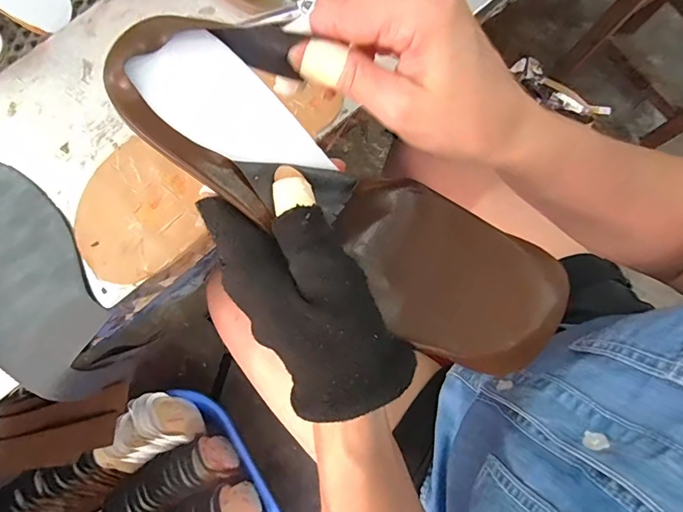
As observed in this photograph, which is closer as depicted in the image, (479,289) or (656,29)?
(479,289)

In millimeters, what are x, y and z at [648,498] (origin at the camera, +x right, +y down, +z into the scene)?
(126, 100, 188)

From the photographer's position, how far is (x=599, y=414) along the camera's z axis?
0.758ft

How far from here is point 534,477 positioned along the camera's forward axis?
8.89 inches

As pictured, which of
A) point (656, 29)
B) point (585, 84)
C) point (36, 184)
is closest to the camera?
point (36, 184)

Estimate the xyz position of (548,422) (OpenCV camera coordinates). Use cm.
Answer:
(11.2, 9.1, 24.6)

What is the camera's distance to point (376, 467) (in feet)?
0.709

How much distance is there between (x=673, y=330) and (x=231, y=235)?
218 millimetres

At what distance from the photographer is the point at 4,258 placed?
33.7 cm

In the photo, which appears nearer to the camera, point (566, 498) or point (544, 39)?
point (566, 498)

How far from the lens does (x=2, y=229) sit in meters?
0.343

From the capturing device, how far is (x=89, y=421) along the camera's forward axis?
402mm

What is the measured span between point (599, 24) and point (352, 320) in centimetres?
111.6

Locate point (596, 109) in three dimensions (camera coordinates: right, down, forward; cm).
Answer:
(65.6, -38.0, 114.4)

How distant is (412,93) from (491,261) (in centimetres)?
10.7

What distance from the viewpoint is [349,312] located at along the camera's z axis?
183 millimetres

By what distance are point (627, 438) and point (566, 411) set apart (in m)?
0.034

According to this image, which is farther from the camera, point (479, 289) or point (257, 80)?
point (479, 289)

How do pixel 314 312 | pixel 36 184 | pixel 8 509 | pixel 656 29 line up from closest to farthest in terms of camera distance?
pixel 314 312, pixel 36 184, pixel 8 509, pixel 656 29

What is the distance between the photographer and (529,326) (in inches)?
9.52

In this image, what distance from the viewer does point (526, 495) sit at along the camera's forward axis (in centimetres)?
22.1

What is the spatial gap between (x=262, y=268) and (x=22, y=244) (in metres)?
0.274

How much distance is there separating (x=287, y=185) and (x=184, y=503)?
765 mm
